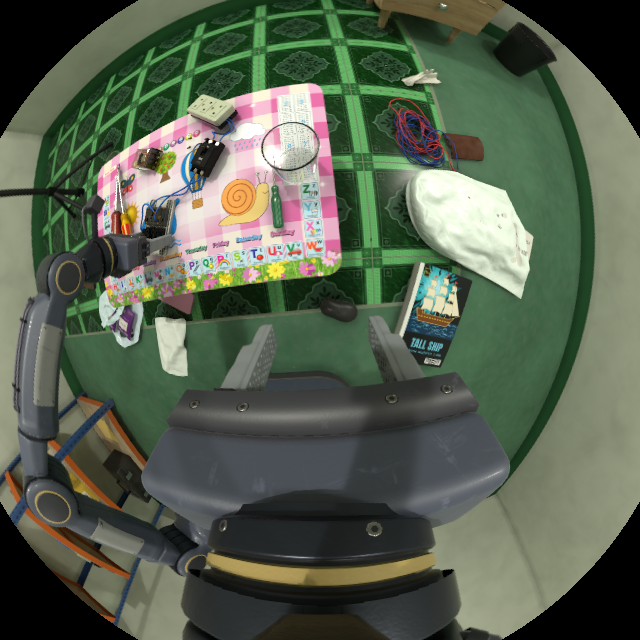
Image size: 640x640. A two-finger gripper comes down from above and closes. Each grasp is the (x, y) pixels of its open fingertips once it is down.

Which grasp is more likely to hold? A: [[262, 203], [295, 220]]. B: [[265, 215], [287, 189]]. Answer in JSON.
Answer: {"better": "A", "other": "blocked"}

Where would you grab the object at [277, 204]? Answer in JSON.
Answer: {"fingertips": [[266, 201], [289, 214]]}

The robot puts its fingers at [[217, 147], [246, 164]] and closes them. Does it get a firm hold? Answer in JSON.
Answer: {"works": false, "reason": "finger_hits_object"}

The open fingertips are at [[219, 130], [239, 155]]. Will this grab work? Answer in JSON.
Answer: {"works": false, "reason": "misses"}

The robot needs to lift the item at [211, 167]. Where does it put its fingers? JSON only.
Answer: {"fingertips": [[194, 150], [221, 164]]}

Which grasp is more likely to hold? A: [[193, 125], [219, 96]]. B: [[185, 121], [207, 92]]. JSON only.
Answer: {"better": "A", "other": "slips"}

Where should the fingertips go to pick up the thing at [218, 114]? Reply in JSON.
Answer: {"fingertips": [[201, 127], [230, 102]]}

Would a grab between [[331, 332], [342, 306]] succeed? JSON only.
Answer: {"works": false, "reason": "finger_hits_object"}

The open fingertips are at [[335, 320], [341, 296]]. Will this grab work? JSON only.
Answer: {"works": true}

